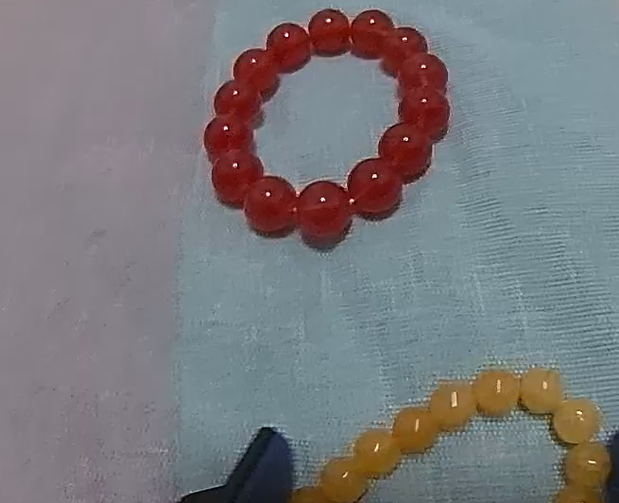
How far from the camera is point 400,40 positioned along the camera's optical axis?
6.48 inches

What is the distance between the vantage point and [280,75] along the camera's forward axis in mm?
173

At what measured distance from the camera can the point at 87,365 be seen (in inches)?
5.33

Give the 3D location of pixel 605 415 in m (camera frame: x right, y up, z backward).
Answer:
(0.062, -0.035, -0.108)

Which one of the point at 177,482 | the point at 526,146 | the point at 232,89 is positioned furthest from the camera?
the point at 232,89

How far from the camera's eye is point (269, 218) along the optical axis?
0.472 ft

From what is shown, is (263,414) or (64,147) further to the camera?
(64,147)

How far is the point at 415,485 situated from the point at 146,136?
12.3 centimetres

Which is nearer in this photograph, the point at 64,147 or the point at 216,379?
the point at 216,379

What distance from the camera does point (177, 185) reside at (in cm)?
15.8

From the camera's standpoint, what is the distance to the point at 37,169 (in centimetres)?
17.3

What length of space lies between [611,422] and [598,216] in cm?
5.2

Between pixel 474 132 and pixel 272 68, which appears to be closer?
pixel 474 132

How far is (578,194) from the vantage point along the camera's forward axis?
5.32 inches

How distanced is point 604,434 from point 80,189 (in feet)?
0.503

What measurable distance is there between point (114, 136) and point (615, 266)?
14.7 cm

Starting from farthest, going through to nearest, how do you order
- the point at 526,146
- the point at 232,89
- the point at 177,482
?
the point at 232,89
the point at 526,146
the point at 177,482

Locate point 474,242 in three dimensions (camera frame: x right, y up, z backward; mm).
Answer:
(39, 2, -135)

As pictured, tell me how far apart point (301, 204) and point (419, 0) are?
93 millimetres

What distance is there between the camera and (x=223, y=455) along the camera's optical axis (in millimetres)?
120

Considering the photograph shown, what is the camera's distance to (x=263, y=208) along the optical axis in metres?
0.144

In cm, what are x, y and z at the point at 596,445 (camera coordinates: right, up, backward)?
(5.8, -4.1, -10.5)

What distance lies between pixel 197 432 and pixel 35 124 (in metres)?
0.126
